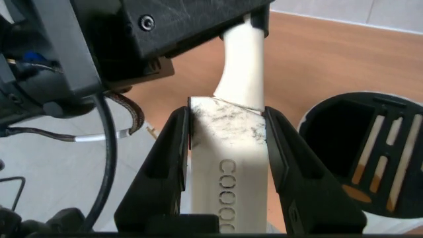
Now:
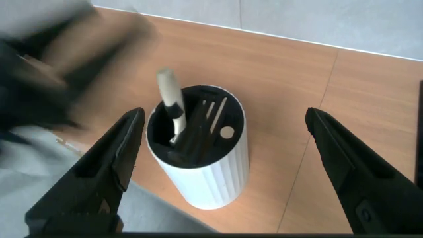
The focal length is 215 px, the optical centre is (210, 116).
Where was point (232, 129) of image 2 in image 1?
out of view
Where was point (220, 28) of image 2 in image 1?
[334, 24]
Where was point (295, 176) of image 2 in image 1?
out of view
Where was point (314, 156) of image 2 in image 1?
out of view
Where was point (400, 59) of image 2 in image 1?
out of view
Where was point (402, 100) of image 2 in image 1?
out of view
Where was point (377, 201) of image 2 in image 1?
on the gripper
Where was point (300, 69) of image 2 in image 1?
out of view
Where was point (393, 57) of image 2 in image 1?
out of view
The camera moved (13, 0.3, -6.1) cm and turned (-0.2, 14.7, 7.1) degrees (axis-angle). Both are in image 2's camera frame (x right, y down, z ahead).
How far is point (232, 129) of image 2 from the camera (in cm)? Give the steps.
Same point in image 1: out of view, so can't triangulate
Depth ~ 30.4 cm
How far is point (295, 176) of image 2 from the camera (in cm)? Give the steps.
Same point in image 1: out of view, so can't triangulate
Depth ~ 42.8 cm
